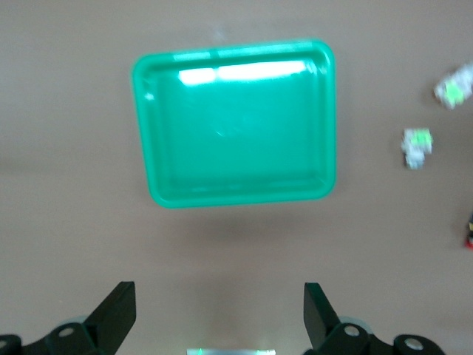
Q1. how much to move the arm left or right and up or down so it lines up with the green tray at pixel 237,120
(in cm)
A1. 0.8 to the right, then 13.9 up

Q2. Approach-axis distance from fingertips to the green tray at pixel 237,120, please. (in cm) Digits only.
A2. 36.1

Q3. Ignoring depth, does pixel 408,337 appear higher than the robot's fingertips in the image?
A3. no

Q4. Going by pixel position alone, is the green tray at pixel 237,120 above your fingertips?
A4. yes

